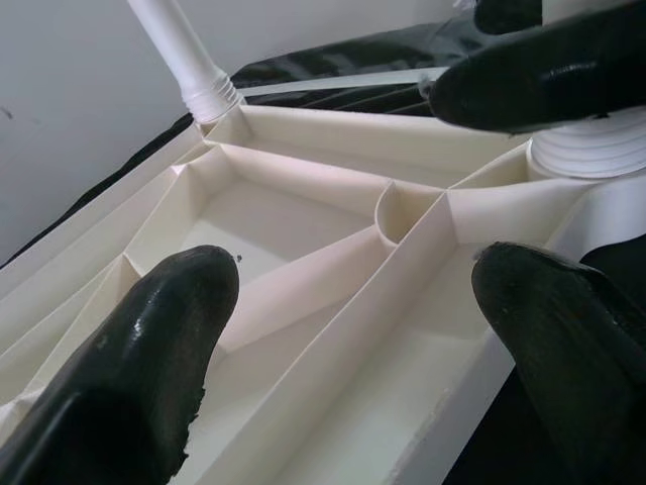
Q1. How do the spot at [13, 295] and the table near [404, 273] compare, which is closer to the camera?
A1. table near [404, 273]

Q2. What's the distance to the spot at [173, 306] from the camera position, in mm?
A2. 71

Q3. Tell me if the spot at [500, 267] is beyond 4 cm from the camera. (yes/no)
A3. yes

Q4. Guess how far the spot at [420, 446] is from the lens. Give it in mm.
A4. 114

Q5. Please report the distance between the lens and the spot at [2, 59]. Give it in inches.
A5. 15.5

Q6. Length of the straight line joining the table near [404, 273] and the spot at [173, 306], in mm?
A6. 115

